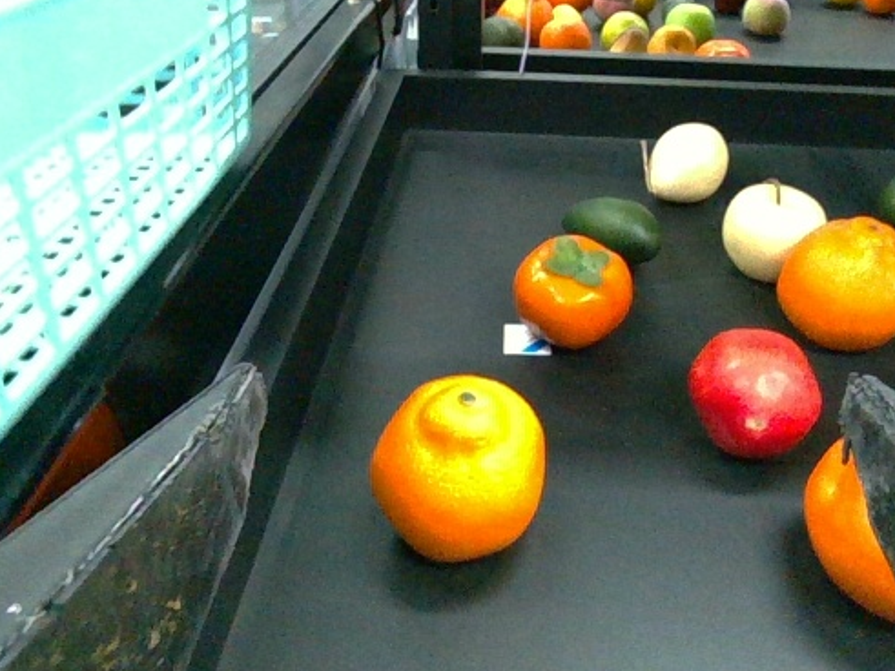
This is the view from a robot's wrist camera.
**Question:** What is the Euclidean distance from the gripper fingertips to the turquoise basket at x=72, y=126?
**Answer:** 23.7 centimetres, roughly.

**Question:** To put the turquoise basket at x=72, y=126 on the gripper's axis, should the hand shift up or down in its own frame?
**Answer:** Shift down.

